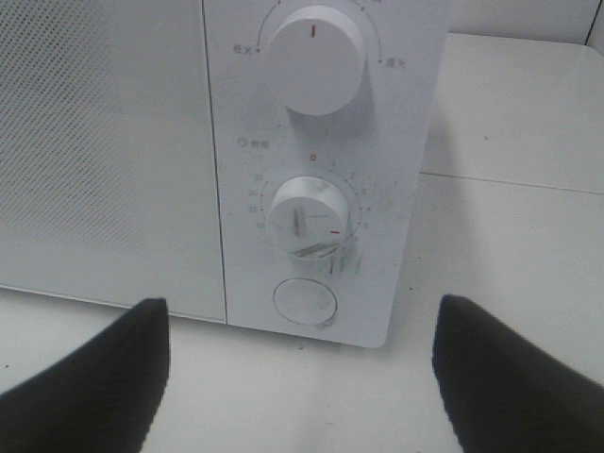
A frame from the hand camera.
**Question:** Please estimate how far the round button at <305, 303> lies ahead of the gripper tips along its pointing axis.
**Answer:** ~123mm.

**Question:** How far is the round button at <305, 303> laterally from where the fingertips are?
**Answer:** Right by 4mm.

